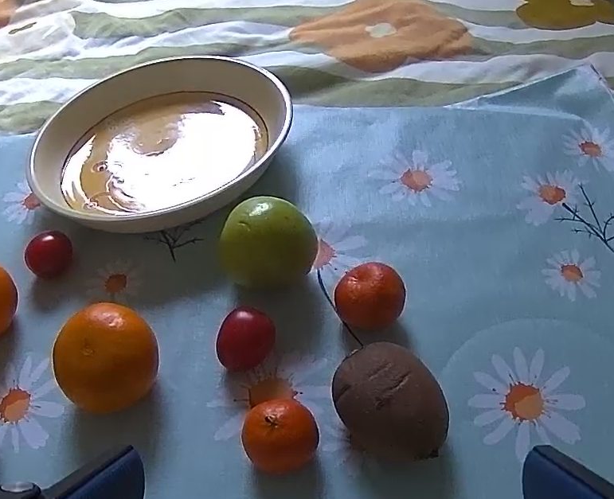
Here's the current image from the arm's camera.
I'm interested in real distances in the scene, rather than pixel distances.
[INFO] distance from the spot at (355,45) to the spot at (588,340): 683 millimeters.
[INFO] camera-to-spot at (594,266) distance: 354 millimeters.
[INFO] depth at the spot at (25,274): 378 millimeters.
[INFO] the spot at (588,340) distance from lens: 316 millimeters.
